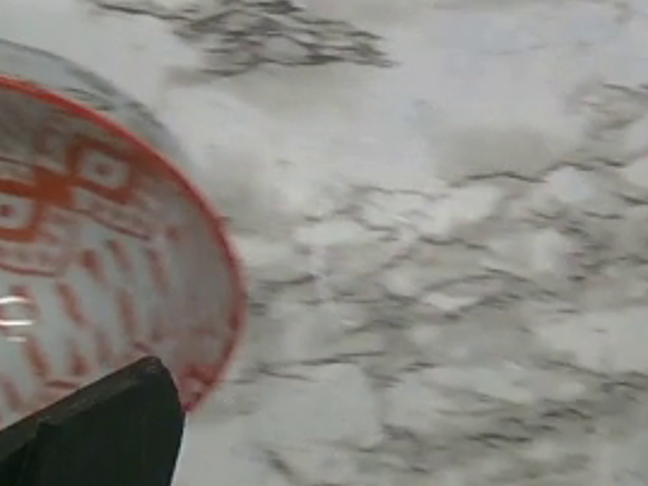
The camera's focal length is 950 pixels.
Which sits closer to the camera, the spot at pixel (232, 147) or the spot at pixel (637, 20), in this frame? The spot at pixel (232, 147) sits closer.
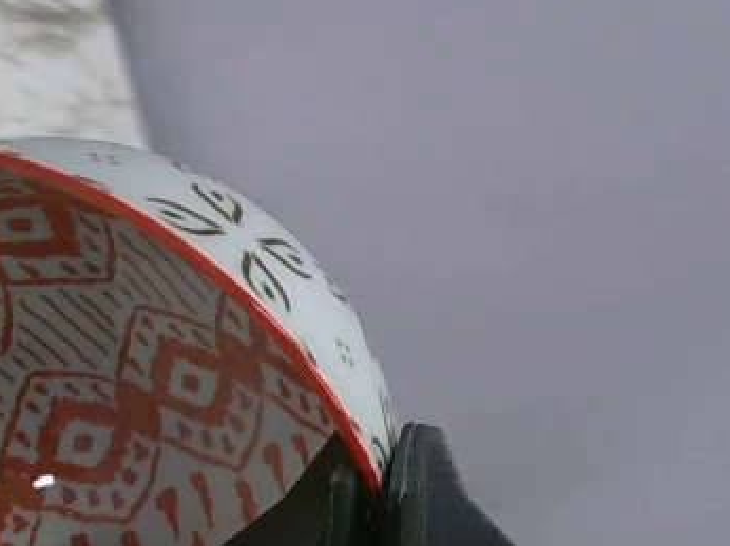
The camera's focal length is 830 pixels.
Which sits closer to the camera, the spot at pixel (199, 469) or the spot at pixel (425, 230), in this frame? The spot at pixel (199, 469) sits closer.
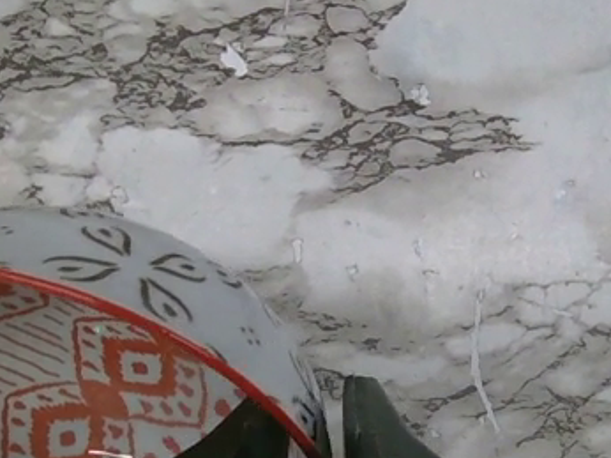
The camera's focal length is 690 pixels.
Which sits closer to the camera, the spot at pixel (445, 119) or the spot at pixel (286, 396), in this frame? The spot at pixel (286, 396) sits closer.
